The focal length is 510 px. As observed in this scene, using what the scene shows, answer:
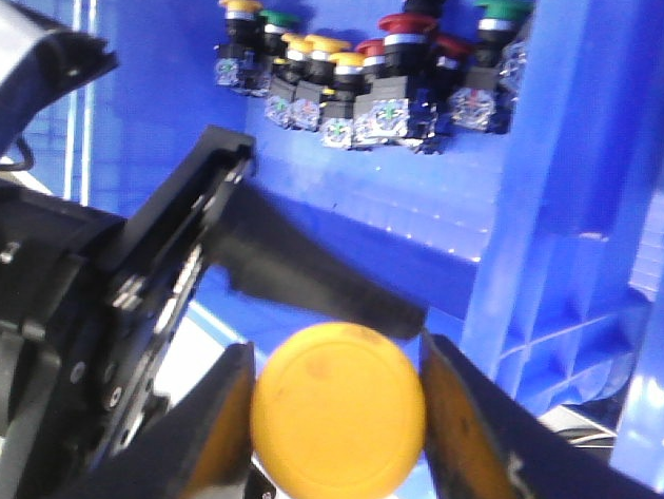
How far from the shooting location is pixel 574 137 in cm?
16.0

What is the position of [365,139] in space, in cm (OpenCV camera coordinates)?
(2.5, -8.4, 39.4)

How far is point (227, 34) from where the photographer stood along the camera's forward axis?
1.701 feet

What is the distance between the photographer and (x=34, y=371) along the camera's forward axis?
0.432 ft

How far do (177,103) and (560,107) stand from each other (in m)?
0.429

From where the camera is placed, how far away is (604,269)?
0.698 ft

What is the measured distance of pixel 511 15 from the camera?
295mm

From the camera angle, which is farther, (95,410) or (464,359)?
(95,410)

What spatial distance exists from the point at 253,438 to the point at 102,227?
0.093 meters

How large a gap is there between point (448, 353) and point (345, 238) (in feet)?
1.143

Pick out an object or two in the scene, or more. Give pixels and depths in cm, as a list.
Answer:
- bright blue box (542,260): 17.0 cm
- yellow button (338,408): 9.6 cm

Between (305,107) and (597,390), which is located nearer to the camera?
(597,390)

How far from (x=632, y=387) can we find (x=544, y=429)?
0.260ft

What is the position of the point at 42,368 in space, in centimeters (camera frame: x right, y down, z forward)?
(-7.2, 3.0, 13.2)

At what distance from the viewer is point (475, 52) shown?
12.66 inches

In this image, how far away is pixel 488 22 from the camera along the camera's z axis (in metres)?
0.301

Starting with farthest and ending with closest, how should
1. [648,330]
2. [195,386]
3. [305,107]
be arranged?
[305,107] → [648,330] → [195,386]

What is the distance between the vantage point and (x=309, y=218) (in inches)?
19.10
